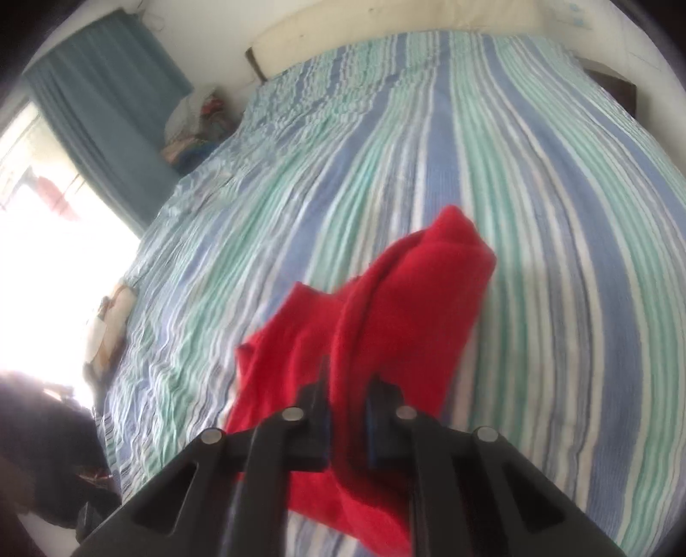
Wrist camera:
(1) Need depth of the surface at <548, 245> from the camera. Tell me briefly.
Solution: Depth: 0.214 meters.
(2) distance camera the surface at <542, 454>
Tell me briefly.
Solution: Looks like 0.139 meters.
(3) How far from the camera would you say the surface at <291, 337> is? Answer in a sentence.
Solution: I'd say 0.283 meters.
(4) How far from the camera would you say the surface at <465, 381> is? Answer in a sentence.
Solution: I'd say 0.198 meters.
